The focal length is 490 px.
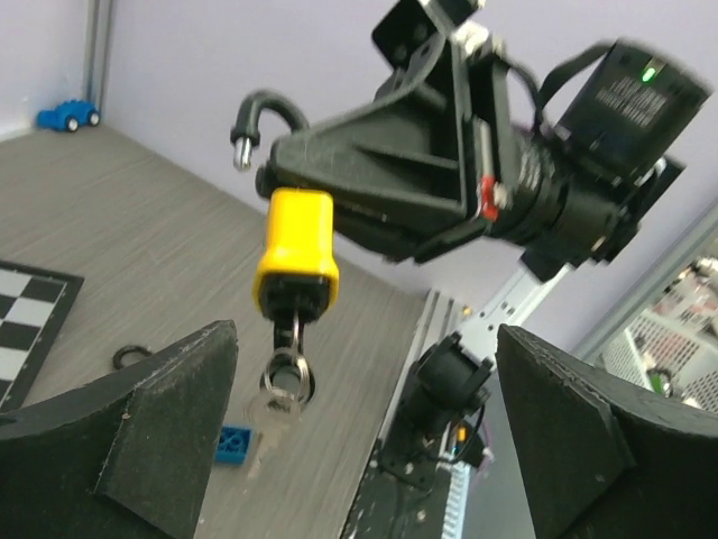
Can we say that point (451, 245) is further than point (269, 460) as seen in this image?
No

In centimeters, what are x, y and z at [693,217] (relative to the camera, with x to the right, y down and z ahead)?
(49.7, -7.7, 69.8)

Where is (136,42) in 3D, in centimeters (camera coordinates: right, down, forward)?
(-38.3, -39.2, 84.2)

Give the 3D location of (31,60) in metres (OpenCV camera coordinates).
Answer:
(-0.512, -0.328, 0.769)

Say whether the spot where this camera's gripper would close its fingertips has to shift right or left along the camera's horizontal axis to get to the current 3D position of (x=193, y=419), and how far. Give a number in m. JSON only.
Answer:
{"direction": "left", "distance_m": 0.040}

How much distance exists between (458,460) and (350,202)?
528mm

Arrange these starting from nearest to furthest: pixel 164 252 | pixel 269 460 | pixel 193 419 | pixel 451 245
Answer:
pixel 193 419 → pixel 451 245 → pixel 269 460 → pixel 164 252

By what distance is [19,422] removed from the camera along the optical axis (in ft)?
0.240

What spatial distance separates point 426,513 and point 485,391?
154 millimetres

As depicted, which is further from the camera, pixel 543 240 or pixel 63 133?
pixel 63 133

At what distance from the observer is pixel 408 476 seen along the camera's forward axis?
572 mm

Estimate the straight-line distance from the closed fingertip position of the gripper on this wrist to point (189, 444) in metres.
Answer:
0.059

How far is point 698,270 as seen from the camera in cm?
99.1

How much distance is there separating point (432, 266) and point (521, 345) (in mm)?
774

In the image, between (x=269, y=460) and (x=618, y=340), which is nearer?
(x=269, y=460)

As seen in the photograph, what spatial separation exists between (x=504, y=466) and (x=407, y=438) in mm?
150

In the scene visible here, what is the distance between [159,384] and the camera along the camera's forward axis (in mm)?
97

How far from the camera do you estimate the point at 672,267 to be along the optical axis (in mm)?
728

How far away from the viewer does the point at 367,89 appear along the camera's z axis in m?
0.759

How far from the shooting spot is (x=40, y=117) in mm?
826

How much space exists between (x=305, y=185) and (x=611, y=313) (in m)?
0.775

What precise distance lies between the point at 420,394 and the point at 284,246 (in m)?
0.482

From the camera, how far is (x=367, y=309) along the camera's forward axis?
79.7 cm

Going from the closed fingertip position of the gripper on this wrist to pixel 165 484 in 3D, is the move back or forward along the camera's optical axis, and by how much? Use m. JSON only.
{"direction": "back", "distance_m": 0.050}

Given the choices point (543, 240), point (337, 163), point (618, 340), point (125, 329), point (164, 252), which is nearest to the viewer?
point (337, 163)

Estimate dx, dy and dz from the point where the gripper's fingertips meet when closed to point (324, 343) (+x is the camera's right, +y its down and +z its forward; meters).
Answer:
(-0.050, 0.087, 0.551)

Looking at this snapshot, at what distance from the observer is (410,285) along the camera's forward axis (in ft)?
2.963
